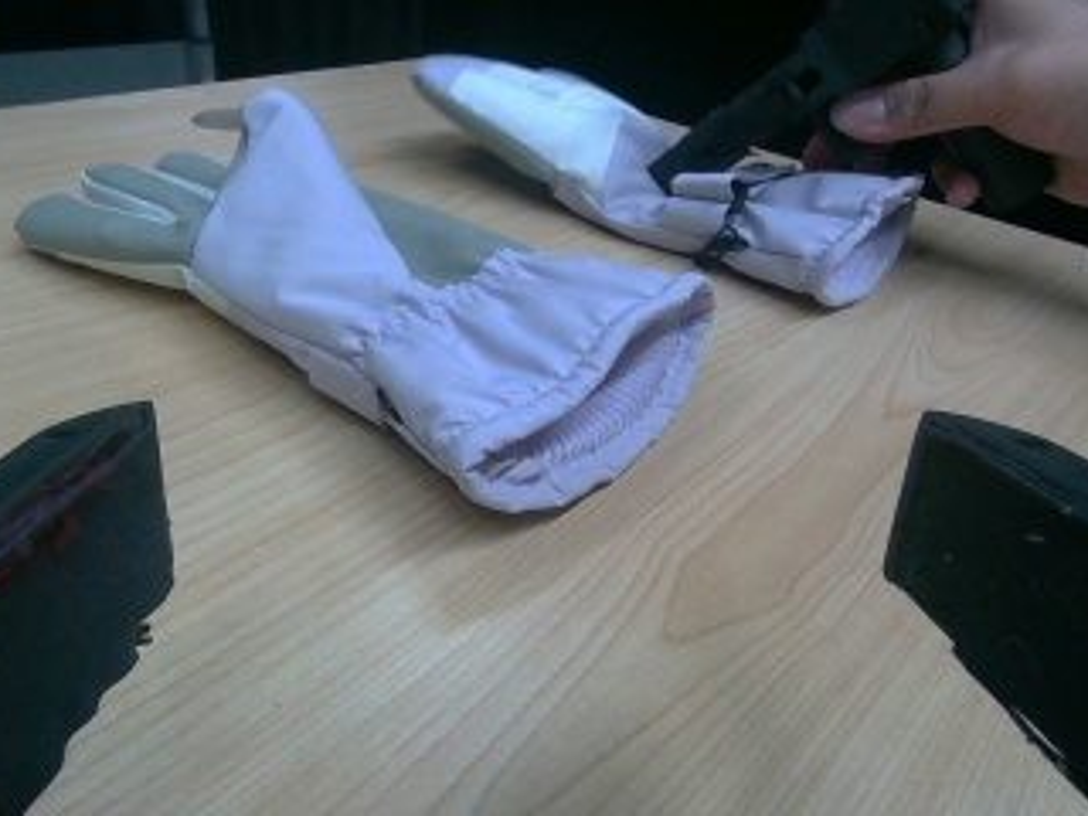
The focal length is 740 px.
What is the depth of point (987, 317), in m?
0.293
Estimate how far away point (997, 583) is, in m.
0.076
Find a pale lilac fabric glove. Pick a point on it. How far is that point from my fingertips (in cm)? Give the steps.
Where the fingertips would meet: at (522, 457), depth ~ 11.4 cm
Pale lilac fabric glove: at (800, 229), depth ~ 28.3 cm
Forward = object depth - fingertip depth = 28.3 - 11.4 = 16.9 cm
Right of the fingertips ~ 12.2 cm
Down from the fingertips ~ -7.7 cm
Total distance = sqrt(forward**2 + right**2 + down**2) = sqrt(16.9**2 + 12.2**2 + (-7.7)**2) = 22.2 cm
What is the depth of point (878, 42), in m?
0.270
